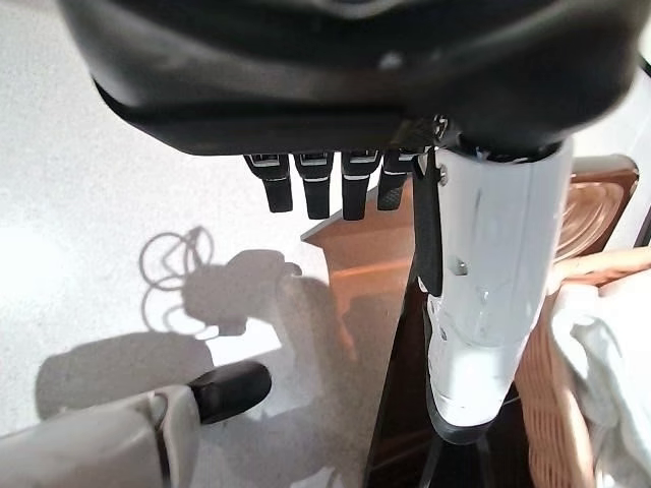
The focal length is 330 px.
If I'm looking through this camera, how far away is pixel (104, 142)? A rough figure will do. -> It's about 51 cm away.
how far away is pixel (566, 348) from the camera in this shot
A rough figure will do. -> 16 cm, roughly.
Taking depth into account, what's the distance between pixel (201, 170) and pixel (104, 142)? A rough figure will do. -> About 15 cm, straight-line.
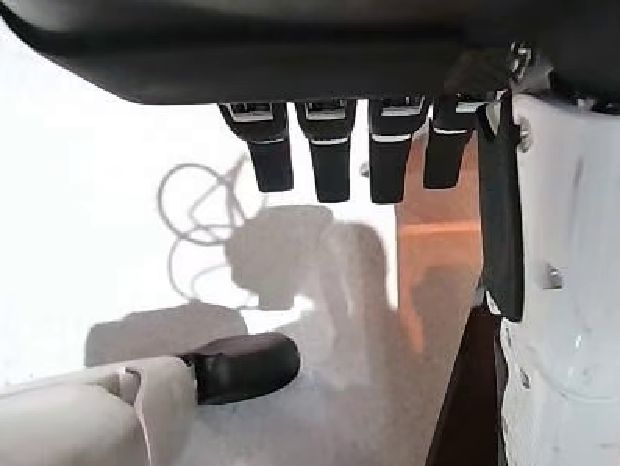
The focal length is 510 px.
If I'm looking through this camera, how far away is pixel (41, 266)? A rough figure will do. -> It's about 52 cm away.
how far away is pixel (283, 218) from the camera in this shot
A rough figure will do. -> 56 cm, roughly.
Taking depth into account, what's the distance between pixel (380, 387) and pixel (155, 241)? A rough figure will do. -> About 28 cm, straight-line.
